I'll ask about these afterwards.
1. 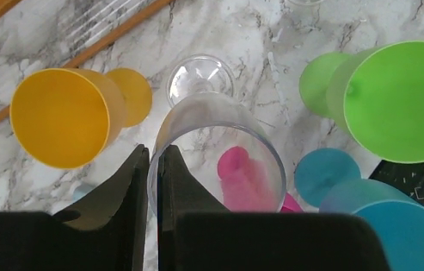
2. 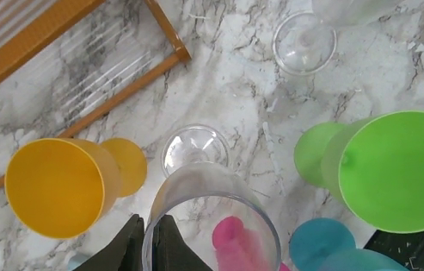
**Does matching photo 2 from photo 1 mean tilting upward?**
yes

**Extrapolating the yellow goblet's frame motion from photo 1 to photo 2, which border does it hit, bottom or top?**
bottom

